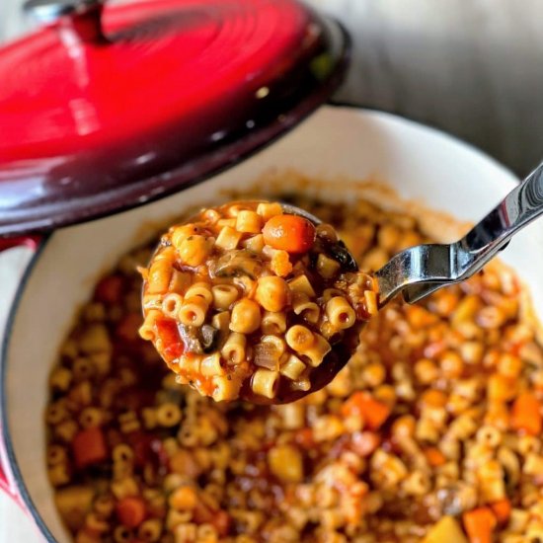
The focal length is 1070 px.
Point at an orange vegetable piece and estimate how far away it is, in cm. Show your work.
Location: (289, 233)
Edge pixels: (263, 229), (314, 237)
Size in the image = sqrt((314 - 263)**2 + (237 - 229)**2) = 52 px
Physical size ~ 2.1 cm
Distance from the camera = focal length * physical size / size in the image = 1070 * 2.1 / 52 = 43.2 cm
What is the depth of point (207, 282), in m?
0.44
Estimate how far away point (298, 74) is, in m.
0.51
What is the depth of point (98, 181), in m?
0.46
